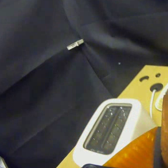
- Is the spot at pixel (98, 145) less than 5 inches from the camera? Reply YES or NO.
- NO
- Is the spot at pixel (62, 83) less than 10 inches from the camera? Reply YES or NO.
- NO
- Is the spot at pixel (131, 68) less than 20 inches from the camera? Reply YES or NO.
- NO
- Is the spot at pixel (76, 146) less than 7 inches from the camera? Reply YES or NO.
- NO
